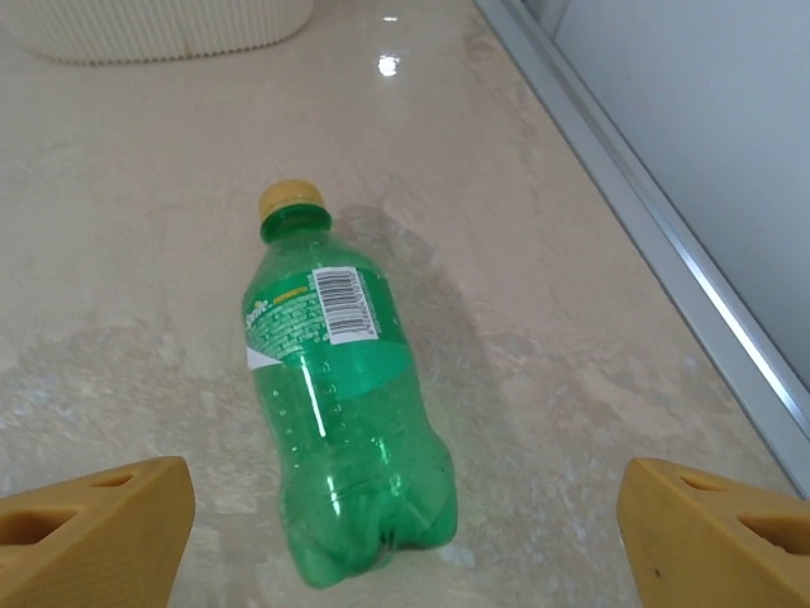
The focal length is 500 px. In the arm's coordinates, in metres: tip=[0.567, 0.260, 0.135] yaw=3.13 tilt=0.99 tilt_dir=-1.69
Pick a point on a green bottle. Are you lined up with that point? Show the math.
Green bottle: at (367, 490)
Spot straight below the gripper: (371, 518)
Gap right in the image: about -0.001 m
Gap up in the image: about 0.008 m
Image right, in the arm's axes = (cos(yaw), sin(yaw)) = (cos(3.13), sin(3.13)) = (-1.000, 0.012)
Image up, in the arm's axes = (-sin(yaw), cos(yaw)) = (-0.012, -1.000)
Move = gap right * image right + gap up * image up = -0.001 * (-1.000, 0.012) + 0.008 * (-0.012, -1.000) = (0.001, -0.008) m
Goal = tip + move = (0.567, 0.260) + (0.001, -0.008) = (0.568, 0.252) m
Distance to move = sqrt(0.001^2 + (-0.008)^2) = 0.008 m
Lined up (within 0.02 m)? 0.008 < 0.02, so yes
